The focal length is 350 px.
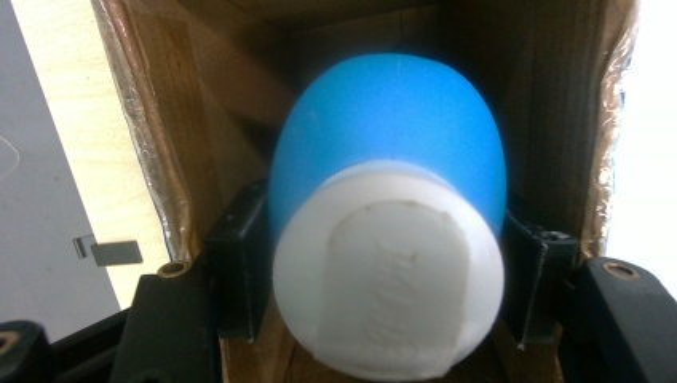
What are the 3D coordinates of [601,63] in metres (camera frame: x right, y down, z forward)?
(0.050, -0.025, 0.065)

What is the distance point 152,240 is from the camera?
29.9 cm

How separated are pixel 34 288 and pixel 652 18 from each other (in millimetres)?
1615

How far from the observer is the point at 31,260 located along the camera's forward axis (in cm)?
113.7

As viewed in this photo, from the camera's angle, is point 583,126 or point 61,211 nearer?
point 583,126

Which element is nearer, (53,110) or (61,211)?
(53,110)

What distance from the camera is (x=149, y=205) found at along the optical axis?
0.945ft

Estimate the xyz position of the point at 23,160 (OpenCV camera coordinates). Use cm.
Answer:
(-94.6, -9.4, 103.1)

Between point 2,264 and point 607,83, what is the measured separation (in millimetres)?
1622

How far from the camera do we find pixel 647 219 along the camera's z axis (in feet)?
0.749

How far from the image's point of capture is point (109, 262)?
30.8 cm

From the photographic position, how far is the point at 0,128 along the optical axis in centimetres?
101.1

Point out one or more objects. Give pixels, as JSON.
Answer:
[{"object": "blue-and-white bottle", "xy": [388, 240]}, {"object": "cardboard box", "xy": [150, 150]}]

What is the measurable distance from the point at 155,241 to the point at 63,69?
0.150 meters

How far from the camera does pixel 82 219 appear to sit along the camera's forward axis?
1065mm

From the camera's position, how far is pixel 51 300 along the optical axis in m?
1.182

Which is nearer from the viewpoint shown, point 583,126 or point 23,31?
point 583,126

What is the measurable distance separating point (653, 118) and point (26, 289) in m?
1.636
